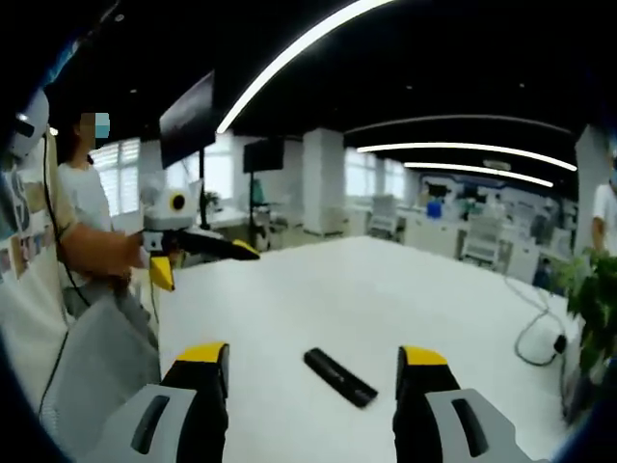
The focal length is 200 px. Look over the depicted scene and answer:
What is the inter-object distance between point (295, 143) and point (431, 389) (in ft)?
16.154

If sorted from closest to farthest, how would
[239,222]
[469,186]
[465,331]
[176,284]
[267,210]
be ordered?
[465,331], [176,284], [239,222], [267,210], [469,186]

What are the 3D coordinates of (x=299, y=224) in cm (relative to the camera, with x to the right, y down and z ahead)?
(-24.3, -50.7, 460.8)

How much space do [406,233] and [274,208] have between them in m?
1.922

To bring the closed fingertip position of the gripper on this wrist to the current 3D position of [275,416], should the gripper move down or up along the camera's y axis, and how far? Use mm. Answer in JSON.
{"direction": "down", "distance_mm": 187}

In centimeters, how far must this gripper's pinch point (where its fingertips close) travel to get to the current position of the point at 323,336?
30.7

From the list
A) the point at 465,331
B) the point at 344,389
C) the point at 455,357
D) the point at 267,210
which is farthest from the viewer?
the point at 267,210

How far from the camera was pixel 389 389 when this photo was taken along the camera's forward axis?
25.6cm

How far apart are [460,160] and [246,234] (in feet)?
16.318

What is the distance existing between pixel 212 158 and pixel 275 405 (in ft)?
13.849

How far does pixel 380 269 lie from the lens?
768mm

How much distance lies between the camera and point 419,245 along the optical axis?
262.8 cm

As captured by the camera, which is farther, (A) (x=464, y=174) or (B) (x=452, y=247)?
(A) (x=464, y=174)

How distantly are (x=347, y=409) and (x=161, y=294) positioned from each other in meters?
0.597

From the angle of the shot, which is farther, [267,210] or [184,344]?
[267,210]

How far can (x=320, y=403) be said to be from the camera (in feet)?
0.789

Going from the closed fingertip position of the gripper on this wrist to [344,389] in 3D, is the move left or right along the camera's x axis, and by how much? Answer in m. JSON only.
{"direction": "right", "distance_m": 0.042}

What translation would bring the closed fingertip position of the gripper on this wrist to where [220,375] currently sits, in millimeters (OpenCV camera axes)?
(-52, 3, -55)

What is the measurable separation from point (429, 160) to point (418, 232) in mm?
2947

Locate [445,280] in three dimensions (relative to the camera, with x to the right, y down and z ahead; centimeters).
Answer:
(52.0, 12.9, 65.1)

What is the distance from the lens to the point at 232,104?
2.517 m

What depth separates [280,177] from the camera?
4188mm

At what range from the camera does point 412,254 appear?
96.5 centimetres

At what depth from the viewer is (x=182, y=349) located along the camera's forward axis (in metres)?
0.315

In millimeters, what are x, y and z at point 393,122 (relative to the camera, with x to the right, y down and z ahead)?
(1771, -2618, 3480)

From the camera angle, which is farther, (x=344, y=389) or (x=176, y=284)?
(x=176, y=284)

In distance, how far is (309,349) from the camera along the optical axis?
0.361 meters
